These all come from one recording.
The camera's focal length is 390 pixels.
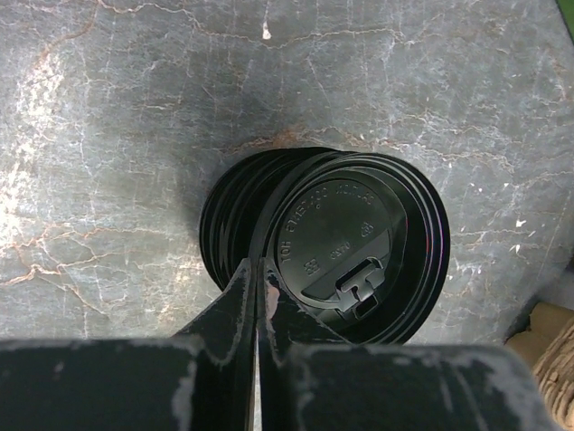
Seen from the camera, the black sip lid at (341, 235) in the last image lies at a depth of 179 mm.
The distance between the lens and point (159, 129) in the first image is 196 mm.
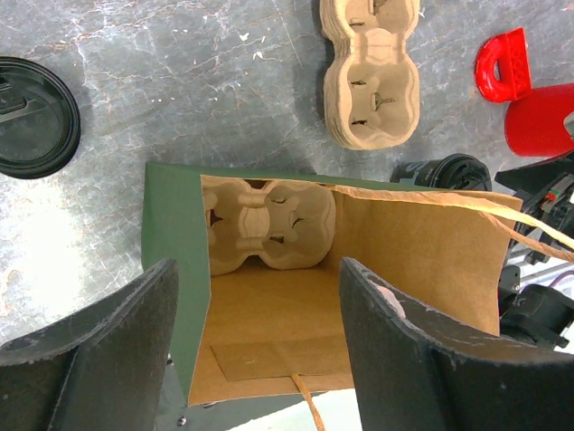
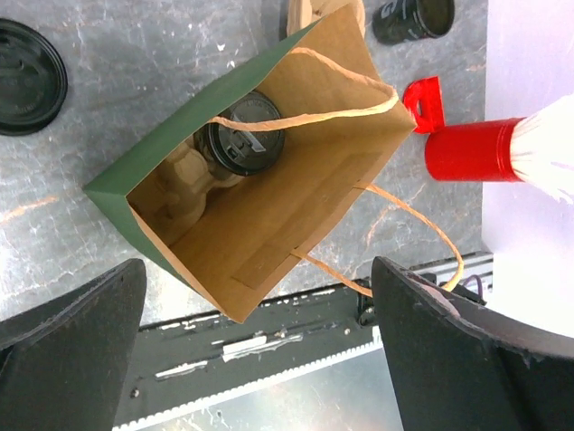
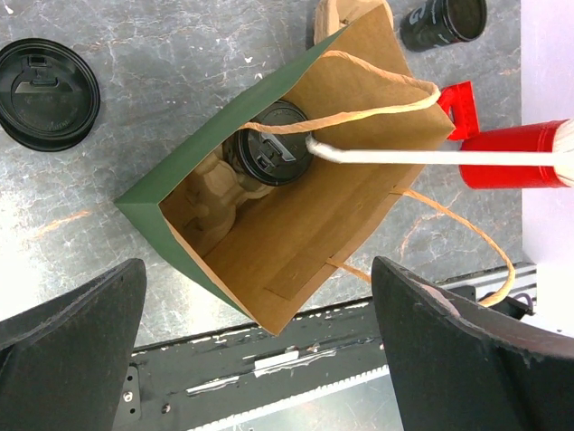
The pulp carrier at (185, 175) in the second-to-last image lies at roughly 454 mm from the camera.
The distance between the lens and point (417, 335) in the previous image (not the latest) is 107 mm.
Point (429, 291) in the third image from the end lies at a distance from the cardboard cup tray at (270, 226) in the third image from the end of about 196 mm.
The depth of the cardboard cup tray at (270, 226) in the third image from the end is 449 mm.
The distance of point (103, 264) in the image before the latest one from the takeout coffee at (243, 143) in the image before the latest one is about 221 mm.
